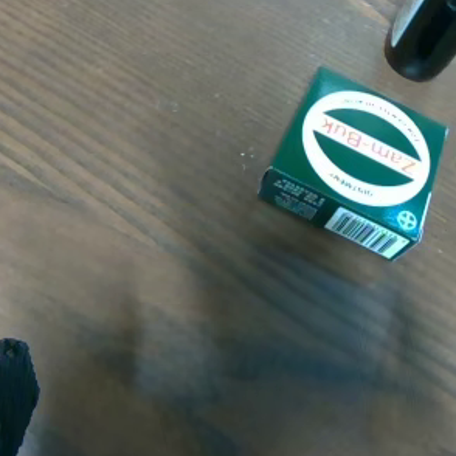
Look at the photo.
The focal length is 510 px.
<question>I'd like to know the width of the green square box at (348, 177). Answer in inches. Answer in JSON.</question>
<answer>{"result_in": 2.5}</answer>
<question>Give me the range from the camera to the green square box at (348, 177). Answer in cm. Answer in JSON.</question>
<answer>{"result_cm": 19.8}</answer>
